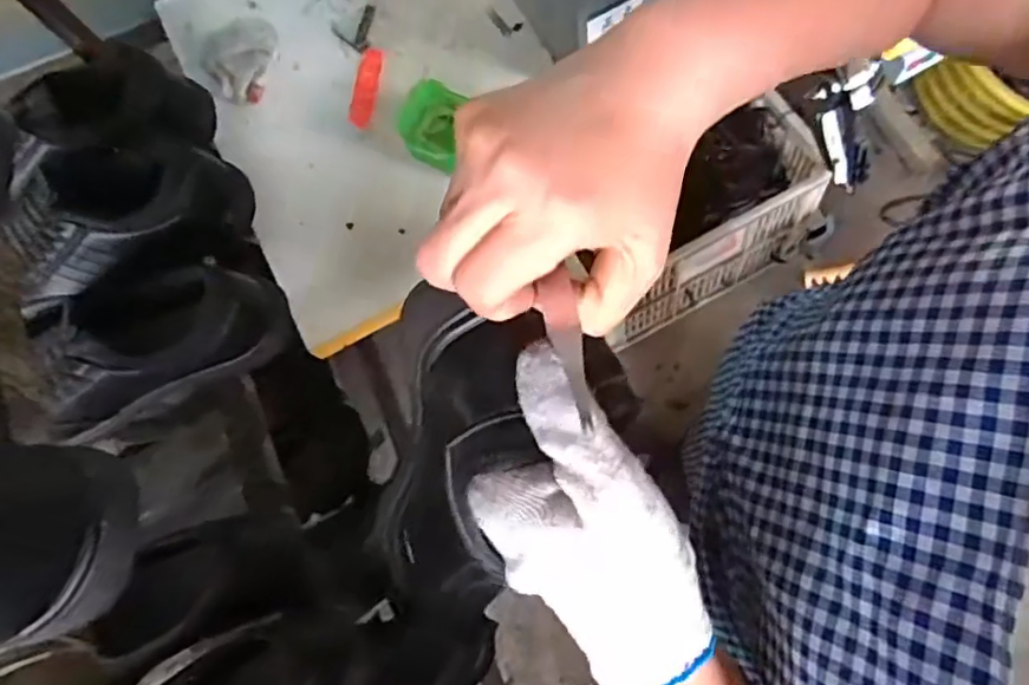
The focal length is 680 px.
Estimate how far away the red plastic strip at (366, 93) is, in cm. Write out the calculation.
Edge pixels: (374, 47), (358, 129)
Real span ≈ 10.2 cm
Span in the image = √((374 - 358)² + (129 - 47)²) = 84 px
Distance = focal length · real span / span in the image = 680 · 10.2 / 84 = 82.6 cm
